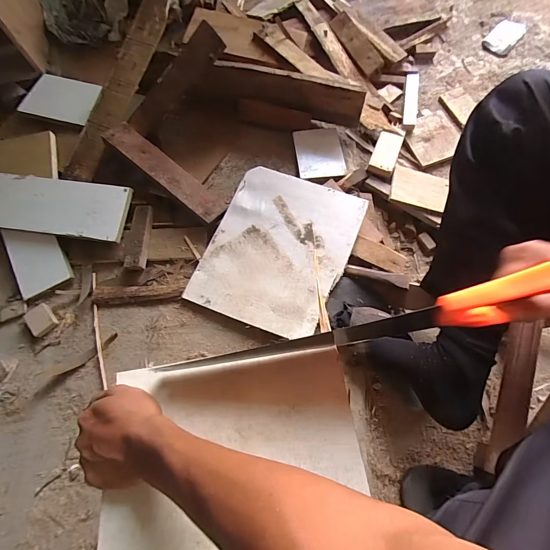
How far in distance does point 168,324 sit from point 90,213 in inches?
11.00

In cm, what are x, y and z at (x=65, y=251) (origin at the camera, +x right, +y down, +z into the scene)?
(-43.6, -4.9, 68.2)

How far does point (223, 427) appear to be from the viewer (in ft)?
1.184

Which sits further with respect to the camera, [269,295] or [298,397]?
[269,295]

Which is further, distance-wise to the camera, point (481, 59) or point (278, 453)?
point (481, 59)

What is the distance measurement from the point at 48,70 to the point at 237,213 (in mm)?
696

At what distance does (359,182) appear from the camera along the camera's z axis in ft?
2.278

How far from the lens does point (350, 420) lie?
1.169 feet

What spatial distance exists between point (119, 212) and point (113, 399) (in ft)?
1.465

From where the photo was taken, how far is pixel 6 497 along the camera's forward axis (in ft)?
1.803

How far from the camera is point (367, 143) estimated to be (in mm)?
781

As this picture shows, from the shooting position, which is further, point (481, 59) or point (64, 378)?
point (481, 59)

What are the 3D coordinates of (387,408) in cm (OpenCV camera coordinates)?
(20.0, 23.8, 58.6)

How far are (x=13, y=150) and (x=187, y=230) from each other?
1.541ft

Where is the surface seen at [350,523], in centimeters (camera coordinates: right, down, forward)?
(4.1, 13.4, 17.8)

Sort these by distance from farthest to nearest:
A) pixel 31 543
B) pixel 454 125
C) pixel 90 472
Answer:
pixel 454 125 > pixel 31 543 > pixel 90 472

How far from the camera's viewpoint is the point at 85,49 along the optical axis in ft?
2.979

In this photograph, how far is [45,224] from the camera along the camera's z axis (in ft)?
2.165

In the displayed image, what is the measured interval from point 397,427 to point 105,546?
45.9 centimetres

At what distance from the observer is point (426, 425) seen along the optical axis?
1.893 ft

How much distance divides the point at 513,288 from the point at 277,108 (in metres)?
0.638

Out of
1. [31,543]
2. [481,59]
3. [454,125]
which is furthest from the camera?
[481,59]

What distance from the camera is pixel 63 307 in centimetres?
66.1
